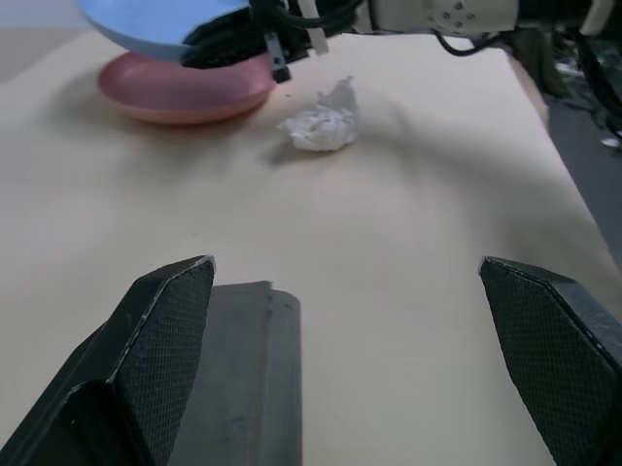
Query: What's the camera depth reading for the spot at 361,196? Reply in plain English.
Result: The camera is 28.9 cm from the spot at 361,196.
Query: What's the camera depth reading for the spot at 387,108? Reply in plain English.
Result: The camera is 38.5 cm from the spot at 387,108.
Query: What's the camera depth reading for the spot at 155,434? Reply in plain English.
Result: The camera is 6.4 cm from the spot at 155,434.
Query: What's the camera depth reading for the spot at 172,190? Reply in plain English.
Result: The camera is 30.2 cm from the spot at 172,190.
